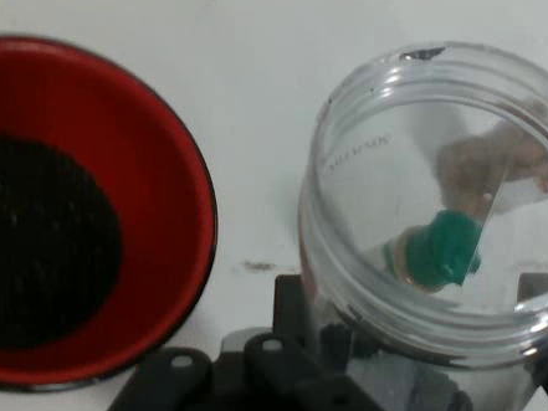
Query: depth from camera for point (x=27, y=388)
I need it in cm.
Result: 29.2
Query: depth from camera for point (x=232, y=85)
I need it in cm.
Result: 46.0
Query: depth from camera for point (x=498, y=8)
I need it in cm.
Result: 60.1
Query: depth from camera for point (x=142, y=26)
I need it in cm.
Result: 44.2
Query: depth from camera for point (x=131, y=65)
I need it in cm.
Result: 43.1
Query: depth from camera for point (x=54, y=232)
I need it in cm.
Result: 35.9
